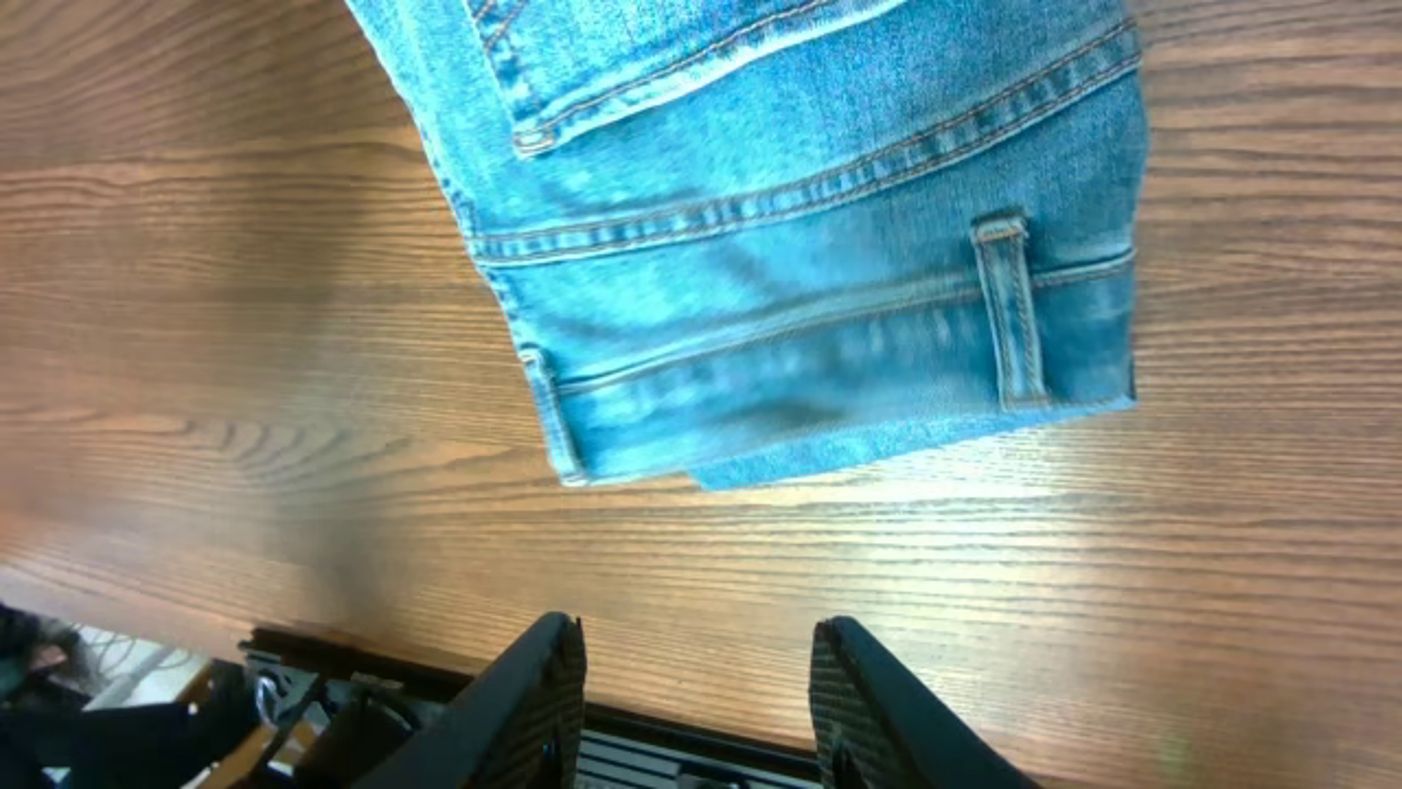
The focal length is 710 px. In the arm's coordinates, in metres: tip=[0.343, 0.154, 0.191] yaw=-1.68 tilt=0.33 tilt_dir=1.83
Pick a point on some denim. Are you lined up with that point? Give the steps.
Denim: at (791, 193)
Spot straight below the gripper: (862, 222)
Error right in the picture ≈ -0.026 m
Error up in the picture ≈ 0.008 m
Picture right, in the arm's axes = (cos(yaw), sin(yaw)) = (cos(-1.68), sin(-1.68)) = (-0.109, -0.994)
Picture up, in the arm's axes = (-sin(yaw), cos(yaw)) = (0.994, -0.109)
Move = error right × picture right + error up × picture up = -0.026 × (-0.109, -0.994) + 0.008 × (0.994, -0.109) = (0.011, 0.025) m
Target = tip + move = (0.343, 0.154) + (0.011, 0.025) = (0.354, 0.179) m
Distance to move = √(0.011² + 0.025²) = 0.027 m
Lined up (within 0.02 m)? 0.027 ≥ 0.02, so no
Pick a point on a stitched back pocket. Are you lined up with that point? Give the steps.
Stitched back pocket: at (596, 58)
Spot straight below the gripper: (862, 222)
Error right in the picture ≈ -0.095 m
Error up in the picture ≈ 0.050 m
Picture right, in the arm's axes = (cos(yaw), sin(yaw)) = (cos(-1.68), sin(-1.68)) = (-0.109, -0.994)
Picture up, in the arm's axes = (-sin(yaw), cos(yaw)) = (0.994, -0.109)
Move = error right × picture right + error up × picture up = -0.095 × (-0.109, -0.994) + 0.050 × (0.994, -0.109) = (0.060, 0.089) m
Target = tip + move = (0.343, 0.154) + (0.060, 0.089) = (0.403, 0.243) m
Distance to move = √(0.060² + 0.089²) = 0.107 m
Lined up (within 0.02 m)? 0.107 ≥ 0.02, so no
